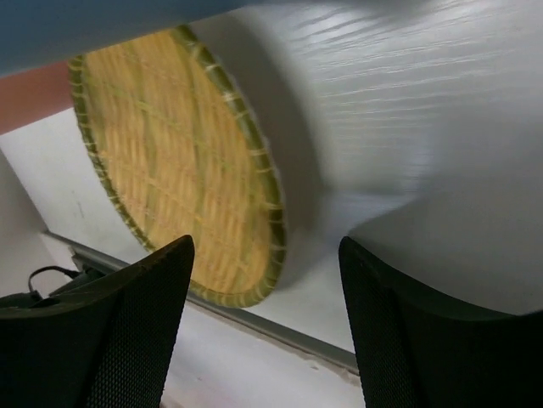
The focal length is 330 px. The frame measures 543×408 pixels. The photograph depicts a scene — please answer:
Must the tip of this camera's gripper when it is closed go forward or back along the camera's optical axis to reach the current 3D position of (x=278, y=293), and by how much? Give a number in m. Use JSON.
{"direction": "forward", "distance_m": 0.053}

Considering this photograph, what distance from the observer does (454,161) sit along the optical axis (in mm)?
103

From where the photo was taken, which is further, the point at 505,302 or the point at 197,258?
the point at 197,258

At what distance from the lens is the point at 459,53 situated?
0.293ft

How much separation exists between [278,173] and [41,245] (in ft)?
2.286

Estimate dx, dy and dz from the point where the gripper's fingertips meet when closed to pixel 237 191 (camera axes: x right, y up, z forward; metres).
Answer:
(-0.014, 0.024, 0.013)

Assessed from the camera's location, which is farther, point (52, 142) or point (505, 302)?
point (52, 142)

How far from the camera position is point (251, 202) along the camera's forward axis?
0.156 m

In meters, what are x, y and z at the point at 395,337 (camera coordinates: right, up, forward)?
(0.027, -0.031, 0.076)

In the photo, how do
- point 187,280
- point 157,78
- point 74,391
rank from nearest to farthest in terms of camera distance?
point 74,391 → point 187,280 → point 157,78

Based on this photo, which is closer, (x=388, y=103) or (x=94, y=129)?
(x=388, y=103)

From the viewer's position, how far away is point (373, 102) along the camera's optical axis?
0.364 feet

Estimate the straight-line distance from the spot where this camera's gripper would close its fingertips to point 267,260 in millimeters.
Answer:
13

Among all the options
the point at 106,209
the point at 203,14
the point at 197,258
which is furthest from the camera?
the point at 106,209

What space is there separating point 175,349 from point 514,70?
40.8 centimetres

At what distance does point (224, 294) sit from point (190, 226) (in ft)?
0.157

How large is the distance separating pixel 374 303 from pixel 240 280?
0.112 m

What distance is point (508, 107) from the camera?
0.288ft

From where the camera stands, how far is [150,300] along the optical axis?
0.099 meters

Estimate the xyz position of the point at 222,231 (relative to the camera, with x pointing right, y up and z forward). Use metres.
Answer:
(-0.032, -0.017, 0.189)

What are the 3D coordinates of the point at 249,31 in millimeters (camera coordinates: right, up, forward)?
(-12, 67, 130)

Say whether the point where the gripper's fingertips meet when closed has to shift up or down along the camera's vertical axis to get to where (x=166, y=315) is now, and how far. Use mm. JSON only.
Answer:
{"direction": "down", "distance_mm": 20}

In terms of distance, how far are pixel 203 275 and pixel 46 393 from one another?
6.36 inches

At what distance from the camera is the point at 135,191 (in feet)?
0.773

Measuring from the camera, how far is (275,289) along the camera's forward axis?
0.202m

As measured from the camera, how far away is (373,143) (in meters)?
0.117

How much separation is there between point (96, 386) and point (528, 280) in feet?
0.408
